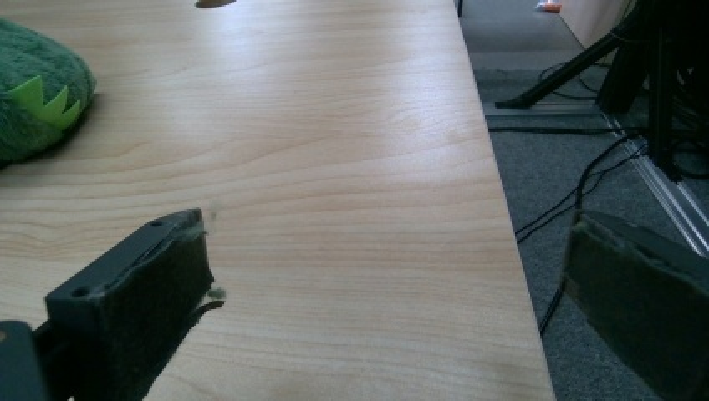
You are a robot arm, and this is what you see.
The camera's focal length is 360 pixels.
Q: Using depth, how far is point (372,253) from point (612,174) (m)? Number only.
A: 1.32
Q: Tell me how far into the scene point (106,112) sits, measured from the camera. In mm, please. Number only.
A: 247
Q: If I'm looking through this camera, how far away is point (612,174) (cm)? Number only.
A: 117
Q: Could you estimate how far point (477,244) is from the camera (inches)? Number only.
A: 6
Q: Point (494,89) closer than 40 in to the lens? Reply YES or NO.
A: NO
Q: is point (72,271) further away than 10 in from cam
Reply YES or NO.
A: NO
